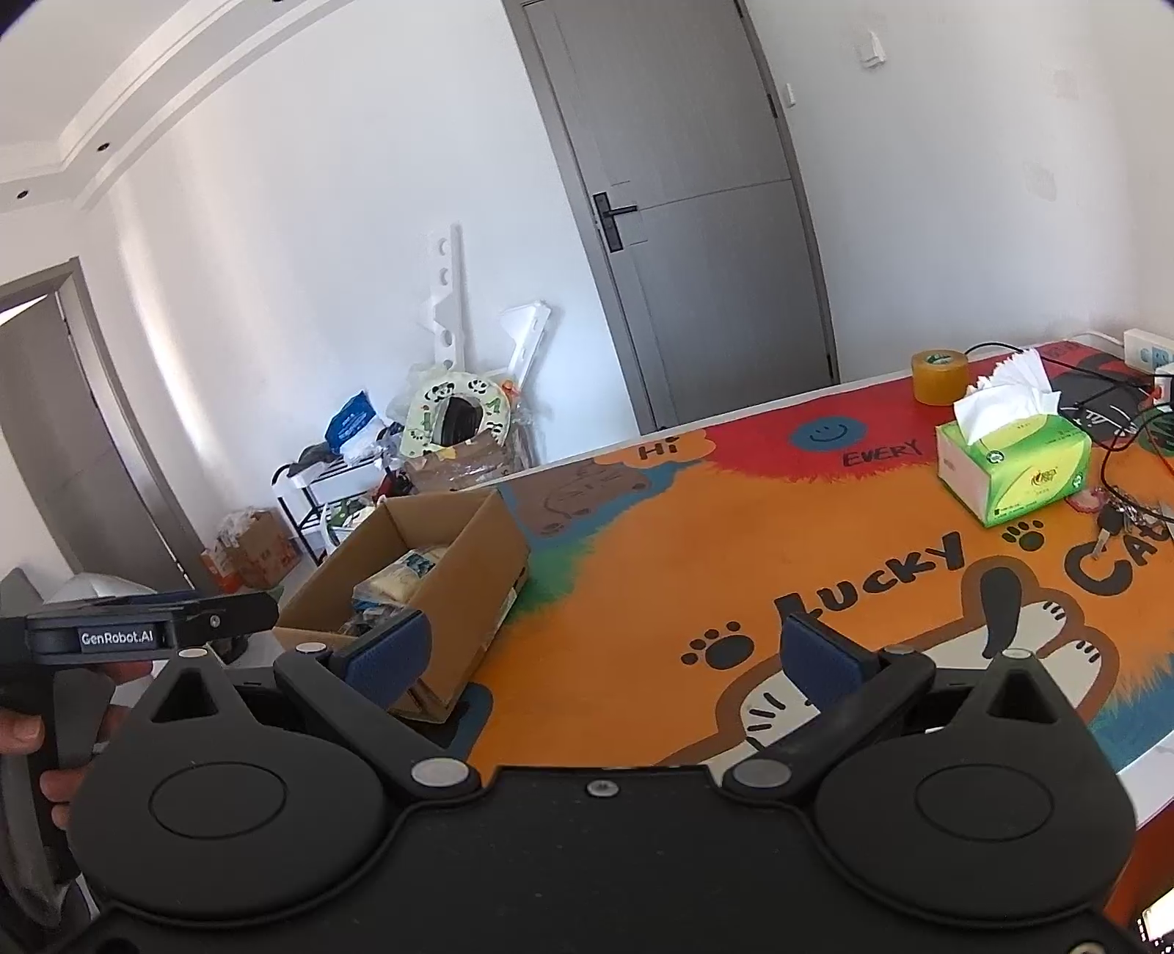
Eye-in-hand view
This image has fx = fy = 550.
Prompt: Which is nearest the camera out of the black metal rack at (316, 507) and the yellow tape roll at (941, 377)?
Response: the yellow tape roll

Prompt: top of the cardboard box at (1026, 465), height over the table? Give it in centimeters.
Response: 7.0 cm

